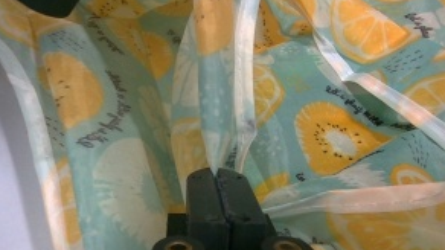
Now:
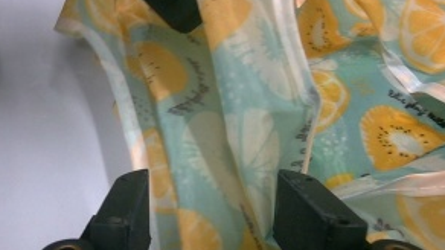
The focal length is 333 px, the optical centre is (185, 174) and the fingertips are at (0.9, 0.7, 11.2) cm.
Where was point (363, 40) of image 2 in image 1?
[303, 38]
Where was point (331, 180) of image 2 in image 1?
[265, 182]
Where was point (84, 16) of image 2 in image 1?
out of view
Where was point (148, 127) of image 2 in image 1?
[63, 155]
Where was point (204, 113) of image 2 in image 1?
[123, 141]
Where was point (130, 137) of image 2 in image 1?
[41, 169]
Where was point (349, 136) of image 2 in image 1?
[283, 135]
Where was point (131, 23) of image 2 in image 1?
[42, 29]
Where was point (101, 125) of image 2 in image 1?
[16, 154]
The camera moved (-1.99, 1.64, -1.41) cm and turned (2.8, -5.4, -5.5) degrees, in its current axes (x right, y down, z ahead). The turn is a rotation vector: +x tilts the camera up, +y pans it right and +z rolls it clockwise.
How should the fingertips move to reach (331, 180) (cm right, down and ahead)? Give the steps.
Same point in image 1: (265, 182)
Lens distortion: small
Without the rotation = (265, 182) rotated by (-2.8, 5.4, 5.5) degrees = (297, 208)
Shift in x = 297 − 331 = -34 px
Pixels from centre = 297 − 185 = 112 px
Depth = (focal length × move right − pixels from centre × move ahead) / shift = (333 × (-1.99) − 112 × (-1.41)) / (-34) = (-662.67 − (-157.92)) / (-34) = -504.75 / (-34) = 14.8 cm
Right of the camera = (x − centre x) × depth / focal length = (331 − 185) × 14.8 / 333 = 6.5 cm
Down from the camera = (y − centre y) × depth / focal length = (180 − 174) × 14.8 / 333 = 0.3 cm
Offset = (right, down, depth) − fingertips = (6.5, 0.3, 14.8) − (0.9, 0.7, 11.2) = (5.6, -0.4, 3.6) cm
Between the fingers? no
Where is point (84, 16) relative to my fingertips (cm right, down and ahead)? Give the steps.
Same point in image 1: out of view, so can't triangulate
Depth by eye ≈ 17.9 cm
Right of the camera = (x − centre x) × depth / focal length = (84 − 185) × 17.9 / 333 = -5.4 cm
Down from the camera = (y − centre y) × depth / focal length = (16 − 174) × 17.9 / 333 = -8.5 cm
Offset = (right, down, depth) − fingertips = (-5.4, -8.5, 17.9) − (0.9, 0.7, 11.2) = (-6.3, -9.2, 6.7) cm
Between the fingers? no
